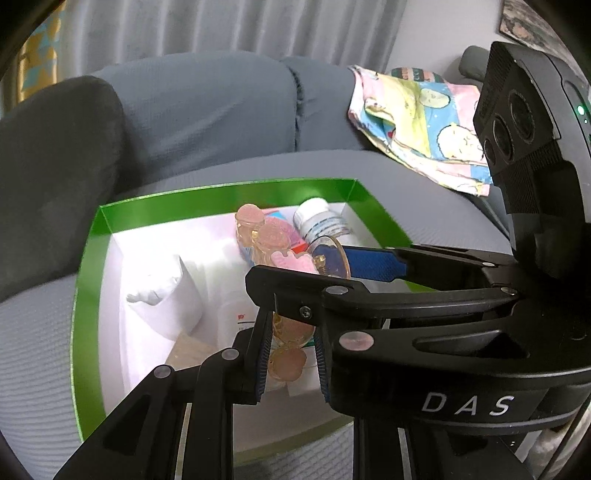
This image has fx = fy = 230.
the surface at (276, 136) behind the surface at (312, 283) (depth)	34.7 centimeters
the surface at (300, 171) depth	37.9 centimeters
sensor-to-surface at (434, 168) distance	55.0 centimeters
measured depth of the surface at (409, 105)	55.6 centimeters
the surface at (356, 265) distance from viewpoint	13.0 centimeters
the surface at (324, 309) range from camera	6.7 centimeters
the surface at (276, 136) → the surface at (434, 168) length	47.2 centimeters
